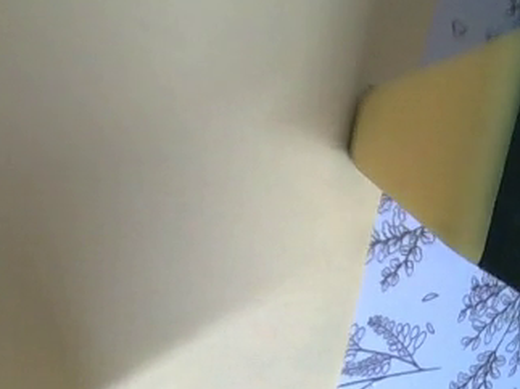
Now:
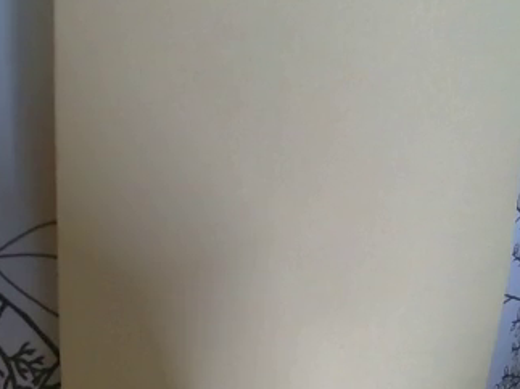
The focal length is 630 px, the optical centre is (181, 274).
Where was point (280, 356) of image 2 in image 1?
[165, 285]
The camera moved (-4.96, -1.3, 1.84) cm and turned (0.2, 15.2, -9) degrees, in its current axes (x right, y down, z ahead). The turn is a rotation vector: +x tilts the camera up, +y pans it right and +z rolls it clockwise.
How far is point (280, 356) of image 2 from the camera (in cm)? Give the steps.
In image 1: (165, 285)
Lens distortion: small
Corrected for the turn = (165, 285) rotated by (-0.2, -15.2, 9) degrees = (-9, 271)
Shift in x = -9 - 280 = -289 px
Pixels from centre = -9 - 181 = -190 px
Depth = (focal length * move right - pixels from centre * move ahead) / shift = (630 * (-4.96) - (-190) * 1.84) / (-289) = (-3124.8 - (-349.6)) / (-289) = -2775.2 / (-289) = 9.6 cm
